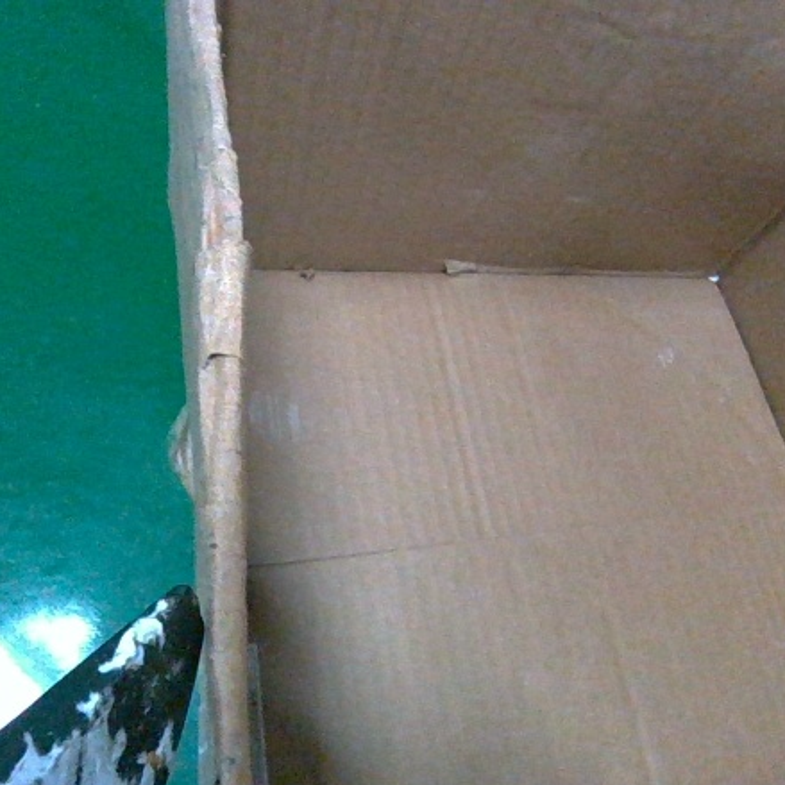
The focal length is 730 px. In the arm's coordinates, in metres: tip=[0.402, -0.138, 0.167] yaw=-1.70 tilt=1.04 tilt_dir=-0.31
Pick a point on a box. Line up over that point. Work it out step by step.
Box: pixel (624, 272)
Going straight down, the gripper lands at: (322, 743)
Gap right in the image ≈ 0.158 m
Gap up in the image ≈ 0.249 m
Image right, in the arm's axes = (cos(yaw), sin(yaw)) = (cos(-1.70), sin(-1.70)) = (-0.129, -0.992)
Image up, in the arm's axes = (-sin(yaw), cos(yaw)) = (0.992, -0.129)
Move = gap right × image right + gap up × image up = 0.158 × (-0.129, -0.992) + 0.249 × (0.992, -0.129) = (0.227, -0.189) m
New position = tip + move = (0.402, -0.138) + (0.227, -0.189) = (0.629, -0.327) m
Distance to move = √(0.227² + (-0.189)²) = 0.295 m
Lined up before moving (within 0.02 m)? 0.295 ≥ 0.02, so no
